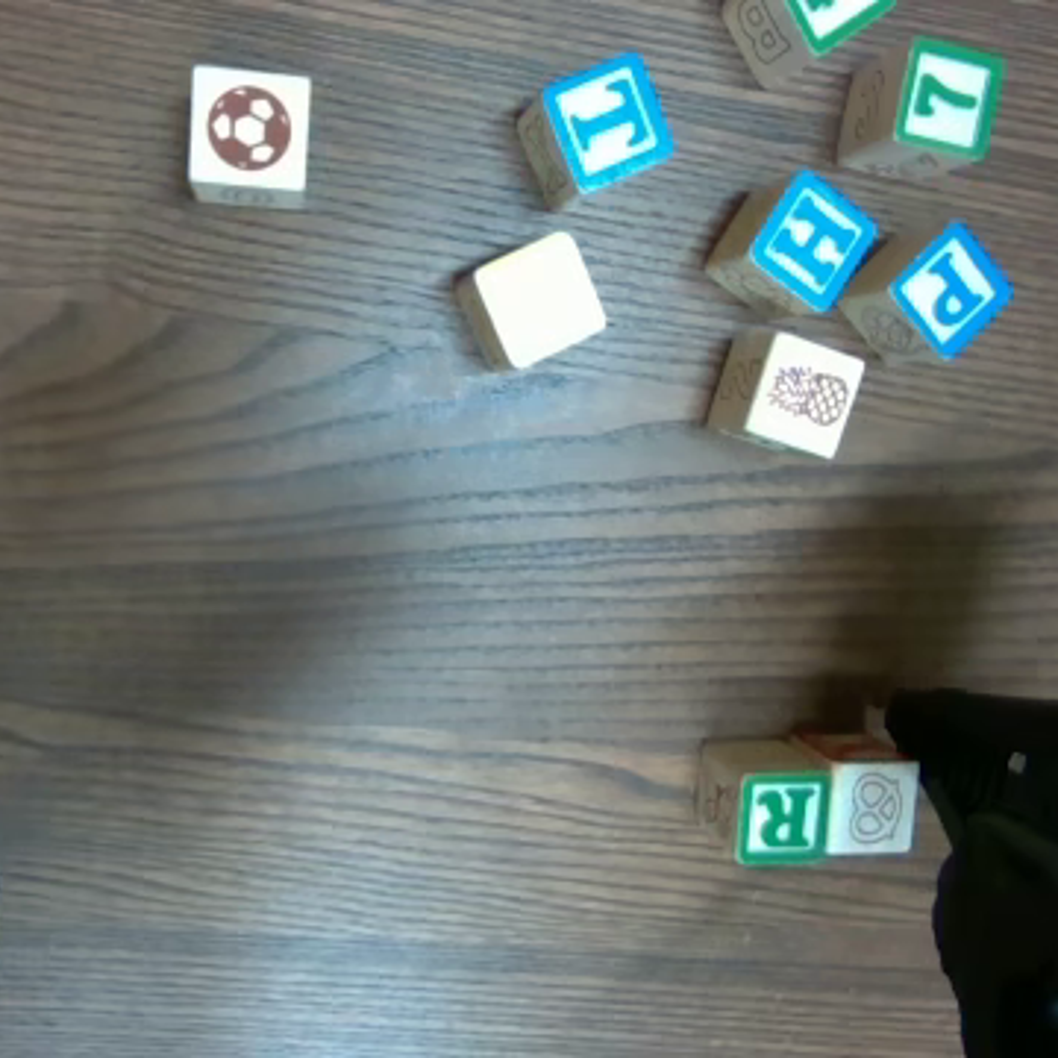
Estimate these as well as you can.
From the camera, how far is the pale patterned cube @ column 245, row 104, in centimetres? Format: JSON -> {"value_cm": 24.7}
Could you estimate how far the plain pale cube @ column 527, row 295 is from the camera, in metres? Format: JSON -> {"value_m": 0.263}
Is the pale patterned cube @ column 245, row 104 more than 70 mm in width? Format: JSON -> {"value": false}
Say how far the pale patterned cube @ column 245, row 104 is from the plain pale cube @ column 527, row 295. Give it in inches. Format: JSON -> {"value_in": 3.5}
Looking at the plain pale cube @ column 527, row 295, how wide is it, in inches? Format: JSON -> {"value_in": 1.3}
